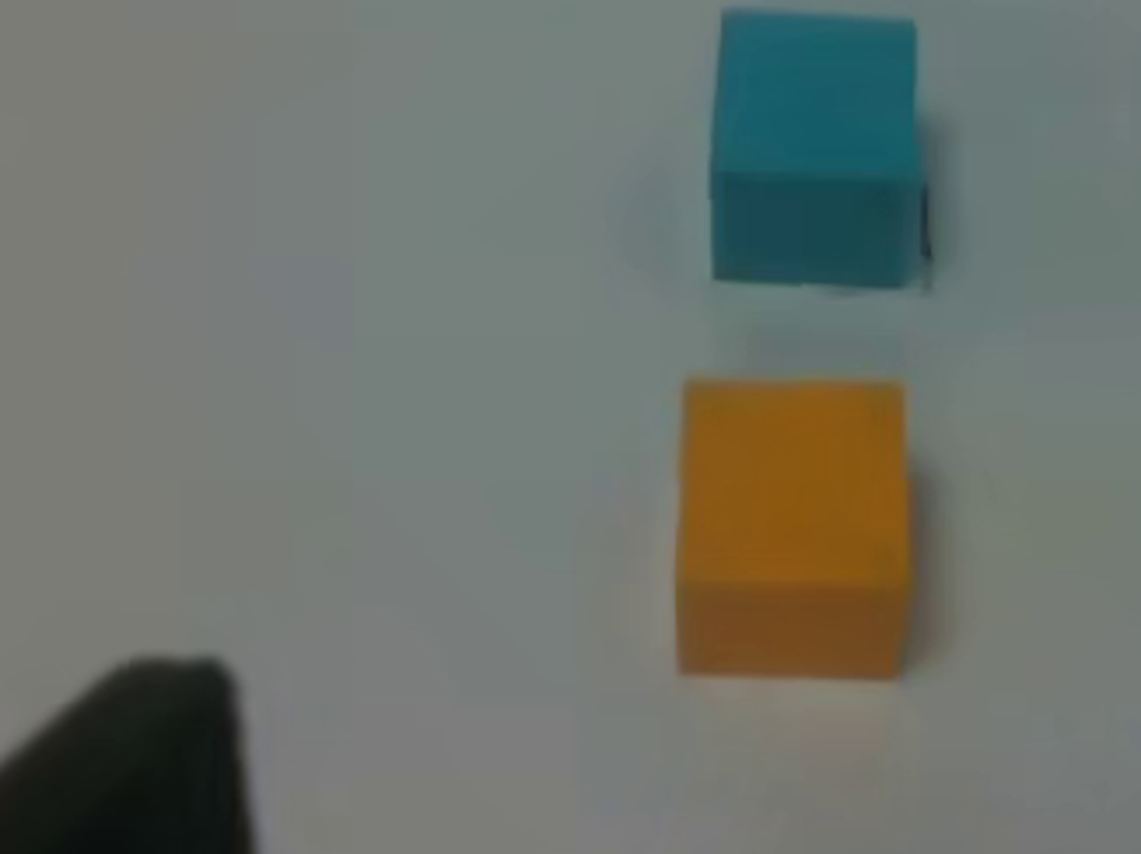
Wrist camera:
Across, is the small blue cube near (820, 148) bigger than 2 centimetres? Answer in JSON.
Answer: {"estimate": true}
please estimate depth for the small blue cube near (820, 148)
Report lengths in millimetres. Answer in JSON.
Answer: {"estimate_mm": 417}
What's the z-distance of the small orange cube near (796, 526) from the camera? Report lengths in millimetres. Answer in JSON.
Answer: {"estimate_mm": 368}
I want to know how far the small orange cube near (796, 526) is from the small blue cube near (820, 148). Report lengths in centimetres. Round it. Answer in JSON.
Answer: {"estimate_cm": 8}
